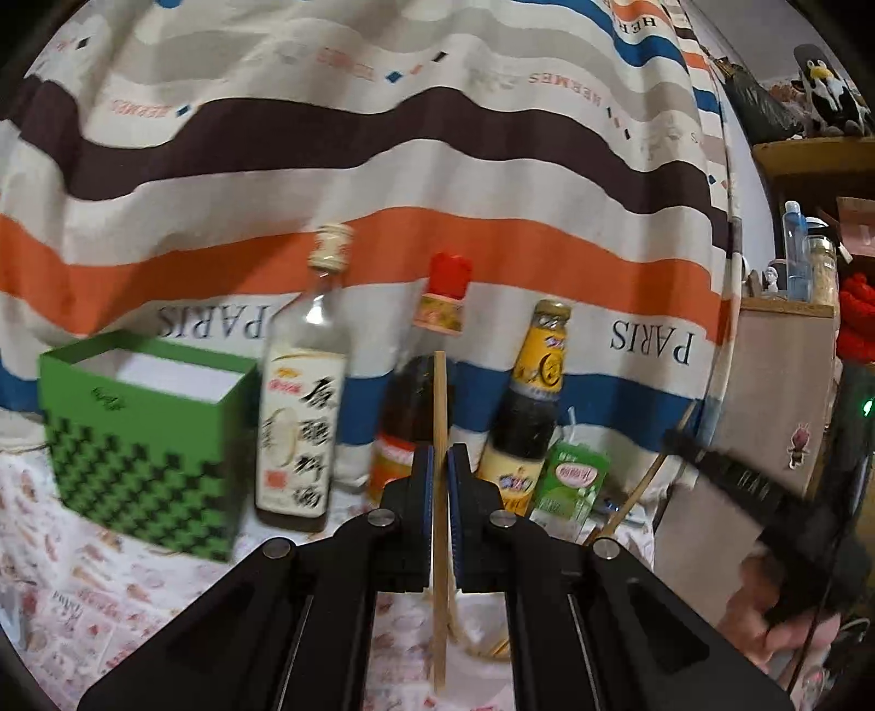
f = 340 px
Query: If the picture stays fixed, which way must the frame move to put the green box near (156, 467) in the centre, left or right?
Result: left
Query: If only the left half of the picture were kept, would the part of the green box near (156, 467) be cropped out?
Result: no
